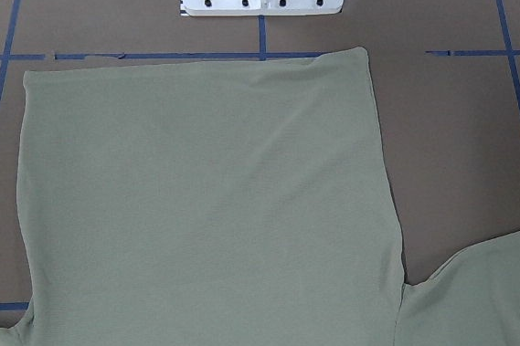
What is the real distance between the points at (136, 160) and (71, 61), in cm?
20.8
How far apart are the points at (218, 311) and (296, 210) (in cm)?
17.7
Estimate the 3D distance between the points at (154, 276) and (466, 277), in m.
0.418
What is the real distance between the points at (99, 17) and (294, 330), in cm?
60.1
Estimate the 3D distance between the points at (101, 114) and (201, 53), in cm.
18.6
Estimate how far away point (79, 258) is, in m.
0.843
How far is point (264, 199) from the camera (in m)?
0.886
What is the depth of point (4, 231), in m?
0.853
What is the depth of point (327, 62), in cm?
98.4
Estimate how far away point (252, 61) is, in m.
0.987
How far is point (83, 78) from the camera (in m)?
0.960
